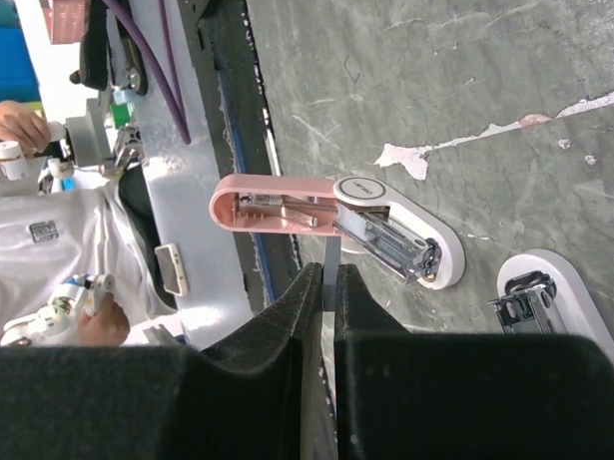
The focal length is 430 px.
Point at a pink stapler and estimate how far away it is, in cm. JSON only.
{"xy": [351, 208], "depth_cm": 18.8}
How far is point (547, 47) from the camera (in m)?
0.124
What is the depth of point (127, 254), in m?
1.046
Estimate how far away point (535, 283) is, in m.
0.132
